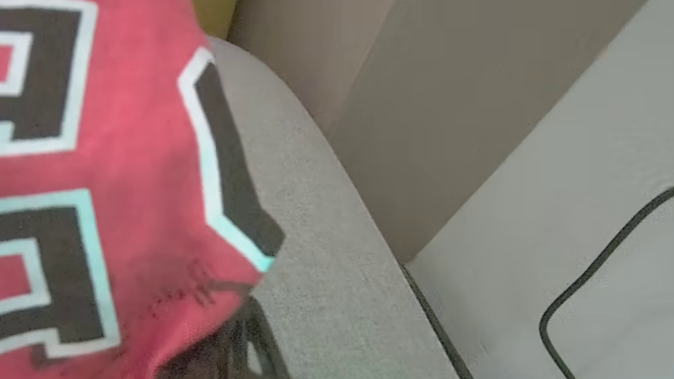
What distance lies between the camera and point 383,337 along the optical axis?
25.1 cm

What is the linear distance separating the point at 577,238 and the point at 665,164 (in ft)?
0.313

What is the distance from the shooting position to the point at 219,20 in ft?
1.576

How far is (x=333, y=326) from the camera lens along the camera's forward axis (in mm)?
240

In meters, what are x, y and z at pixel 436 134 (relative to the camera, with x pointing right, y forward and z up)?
(0.084, 0.486, 0.045)

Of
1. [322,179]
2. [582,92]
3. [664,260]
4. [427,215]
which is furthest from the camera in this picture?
[427,215]

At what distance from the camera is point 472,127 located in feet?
1.652

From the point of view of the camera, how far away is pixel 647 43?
1.606 feet

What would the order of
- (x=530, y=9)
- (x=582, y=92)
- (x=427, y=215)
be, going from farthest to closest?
(x=427, y=215) → (x=582, y=92) → (x=530, y=9)

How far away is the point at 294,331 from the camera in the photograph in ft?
0.742

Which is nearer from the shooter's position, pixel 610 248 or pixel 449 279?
pixel 610 248

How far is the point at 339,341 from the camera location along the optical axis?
0.773 ft

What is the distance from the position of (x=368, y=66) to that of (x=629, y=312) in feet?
1.074

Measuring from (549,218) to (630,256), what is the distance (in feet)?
0.269

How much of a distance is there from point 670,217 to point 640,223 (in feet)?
0.076

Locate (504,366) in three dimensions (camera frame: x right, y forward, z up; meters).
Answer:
(0.185, 0.592, -0.199)

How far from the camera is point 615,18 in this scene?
18.91 inches

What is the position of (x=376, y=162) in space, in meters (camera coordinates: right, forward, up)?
(0.033, 0.473, 0.022)

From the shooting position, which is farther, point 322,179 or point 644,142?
point 644,142

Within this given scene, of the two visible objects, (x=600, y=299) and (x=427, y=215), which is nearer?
(x=600, y=299)

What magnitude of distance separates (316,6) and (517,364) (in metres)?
0.427

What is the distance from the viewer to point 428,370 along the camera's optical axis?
0.248 metres
